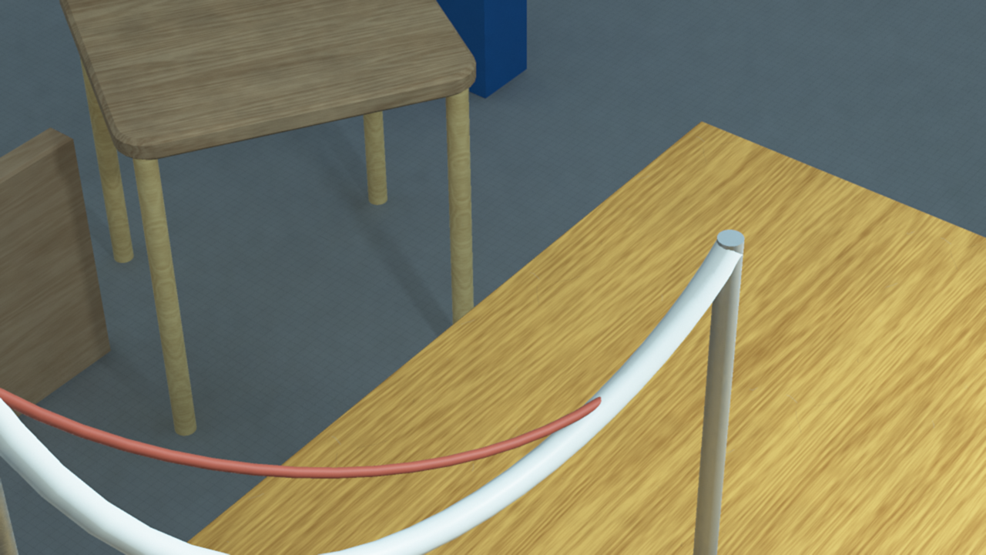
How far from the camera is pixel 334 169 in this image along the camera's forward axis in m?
2.965

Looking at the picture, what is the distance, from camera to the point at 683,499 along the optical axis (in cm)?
119.7

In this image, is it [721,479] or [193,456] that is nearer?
[193,456]

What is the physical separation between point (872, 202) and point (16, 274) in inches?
52.41

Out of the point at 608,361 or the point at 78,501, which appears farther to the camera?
the point at 608,361

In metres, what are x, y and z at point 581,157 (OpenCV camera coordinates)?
(0.135, -0.181, 2.983)

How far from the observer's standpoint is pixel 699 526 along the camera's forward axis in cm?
102.5

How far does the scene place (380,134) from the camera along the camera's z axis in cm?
282.1

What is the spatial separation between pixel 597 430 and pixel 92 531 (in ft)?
0.851

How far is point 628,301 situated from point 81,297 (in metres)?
1.361

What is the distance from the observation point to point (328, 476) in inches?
32.47

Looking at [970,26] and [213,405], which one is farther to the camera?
[970,26]

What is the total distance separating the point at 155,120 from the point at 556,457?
143.7 cm

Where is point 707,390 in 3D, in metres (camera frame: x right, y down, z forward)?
(0.105, 0.055, 0.967)

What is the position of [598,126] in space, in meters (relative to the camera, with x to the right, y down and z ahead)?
(0.164, -0.233, 3.046)

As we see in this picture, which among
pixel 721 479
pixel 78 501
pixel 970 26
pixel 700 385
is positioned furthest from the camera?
pixel 970 26

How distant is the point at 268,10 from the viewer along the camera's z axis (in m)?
2.444

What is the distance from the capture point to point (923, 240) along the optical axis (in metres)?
1.392

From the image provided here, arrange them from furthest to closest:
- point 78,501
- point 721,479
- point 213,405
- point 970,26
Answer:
point 970,26 → point 213,405 → point 721,479 → point 78,501

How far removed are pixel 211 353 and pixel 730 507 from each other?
154.2 cm

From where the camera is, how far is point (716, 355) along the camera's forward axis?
94.9cm

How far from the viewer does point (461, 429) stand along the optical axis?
49.08 inches
